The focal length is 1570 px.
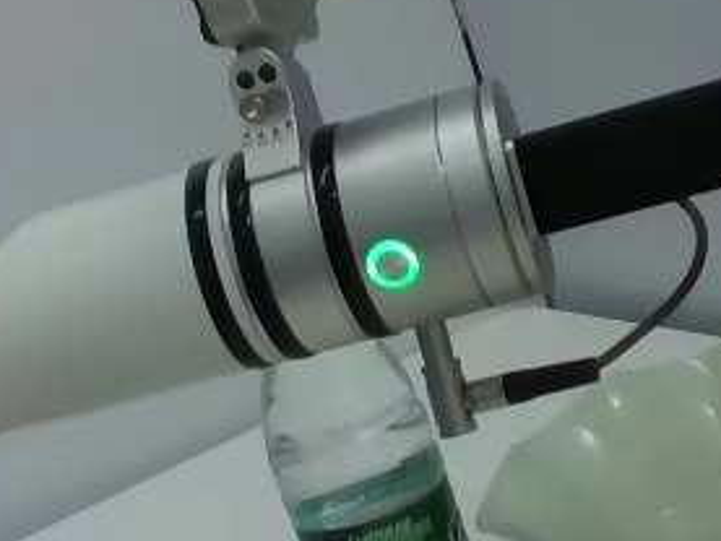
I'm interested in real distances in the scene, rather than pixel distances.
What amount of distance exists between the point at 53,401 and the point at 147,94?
0.52 meters

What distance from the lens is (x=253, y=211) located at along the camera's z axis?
410mm

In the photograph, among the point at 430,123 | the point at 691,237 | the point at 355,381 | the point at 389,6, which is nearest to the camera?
the point at 430,123

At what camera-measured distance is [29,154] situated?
35.94 inches

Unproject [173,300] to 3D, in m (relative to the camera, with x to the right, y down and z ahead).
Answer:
(-0.050, 0.008, 0.417)

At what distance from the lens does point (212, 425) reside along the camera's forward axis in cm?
97.7

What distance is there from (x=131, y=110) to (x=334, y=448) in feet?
1.43

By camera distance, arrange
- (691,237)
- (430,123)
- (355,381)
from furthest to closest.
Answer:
(691,237) > (355,381) > (430,123)

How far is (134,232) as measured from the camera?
1.384ft

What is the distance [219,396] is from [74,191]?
0.518 ft

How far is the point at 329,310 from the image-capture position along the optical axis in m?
0.41

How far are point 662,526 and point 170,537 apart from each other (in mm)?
307

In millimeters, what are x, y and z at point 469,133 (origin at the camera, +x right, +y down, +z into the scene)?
(27, -34, 396)

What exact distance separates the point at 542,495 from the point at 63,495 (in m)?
0.42

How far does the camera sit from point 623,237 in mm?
935

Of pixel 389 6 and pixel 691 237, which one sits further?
pixel 389 6

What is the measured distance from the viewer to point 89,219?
16.95 inches

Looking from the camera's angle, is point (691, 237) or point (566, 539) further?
point (691, 237)

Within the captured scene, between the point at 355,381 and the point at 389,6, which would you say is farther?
the point at 389,6

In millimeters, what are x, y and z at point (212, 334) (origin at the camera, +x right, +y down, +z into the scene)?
(-40, 17, 419)

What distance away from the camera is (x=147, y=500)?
2.979ft

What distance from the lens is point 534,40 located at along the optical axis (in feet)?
3.08

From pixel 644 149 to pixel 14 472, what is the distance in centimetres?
62.9
